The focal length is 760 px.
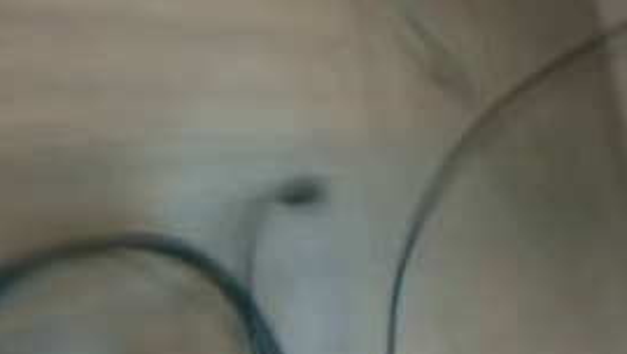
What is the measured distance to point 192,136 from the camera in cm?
35.6

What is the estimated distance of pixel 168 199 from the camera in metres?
0.334

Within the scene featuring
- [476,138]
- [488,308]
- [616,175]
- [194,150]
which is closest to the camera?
[194,150]

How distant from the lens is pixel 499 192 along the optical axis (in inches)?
24.89

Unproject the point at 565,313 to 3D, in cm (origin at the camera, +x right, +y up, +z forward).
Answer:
(21.3, -11.9, 68.8)

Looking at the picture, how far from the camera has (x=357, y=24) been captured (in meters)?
0.505

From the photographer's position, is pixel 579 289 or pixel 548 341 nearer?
pixel 548 341

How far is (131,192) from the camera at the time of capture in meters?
0.316

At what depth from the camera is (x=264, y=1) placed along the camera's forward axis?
426mm

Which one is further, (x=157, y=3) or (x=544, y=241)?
(x=544, y=241)

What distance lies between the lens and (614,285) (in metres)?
0.814

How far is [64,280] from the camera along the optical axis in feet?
0.913

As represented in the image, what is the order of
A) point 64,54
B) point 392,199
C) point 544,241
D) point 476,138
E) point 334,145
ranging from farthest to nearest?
point 544,241
point 476,138
point 392,199
point 334,145
point 64,54

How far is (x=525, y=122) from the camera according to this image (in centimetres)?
71.0

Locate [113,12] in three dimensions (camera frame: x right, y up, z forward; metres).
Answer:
(-0.089, 0.073, 0.331)

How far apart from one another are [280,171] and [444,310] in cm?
17.8

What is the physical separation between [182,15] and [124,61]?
5.1cm

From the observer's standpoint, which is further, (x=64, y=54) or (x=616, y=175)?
(x=616, y=175)

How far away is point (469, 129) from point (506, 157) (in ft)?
0.215

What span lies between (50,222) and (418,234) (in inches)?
11.26

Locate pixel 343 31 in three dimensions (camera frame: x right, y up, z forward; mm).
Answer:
(16, 90, 489)

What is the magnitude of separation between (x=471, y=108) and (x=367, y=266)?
22.0 cm

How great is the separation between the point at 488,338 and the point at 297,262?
22.2cm
